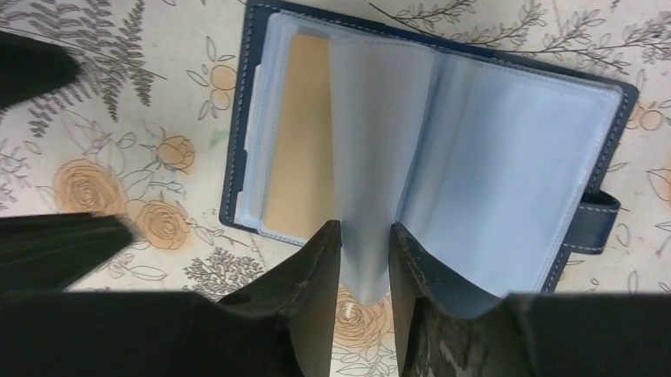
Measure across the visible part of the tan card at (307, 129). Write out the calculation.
Physical size ~ 8.7 cm
Opposite edges: (297, 236), (317, 37)
Size in pixels = sqrt((317 - 297)**2 + (236 - 37)**2) = 200 px
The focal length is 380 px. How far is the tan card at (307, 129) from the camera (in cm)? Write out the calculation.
Depth = focal length * physical size / size in pixels = 380 * 8.7 / 200 = 16.5 cm
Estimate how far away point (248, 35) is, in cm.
16.0
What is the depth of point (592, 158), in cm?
14.3
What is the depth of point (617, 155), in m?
0.155
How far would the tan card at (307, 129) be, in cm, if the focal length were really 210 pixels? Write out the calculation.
Depth = focal length * physical size / size in pixels = 210 * 8.7 / 200 = 9.1 cm
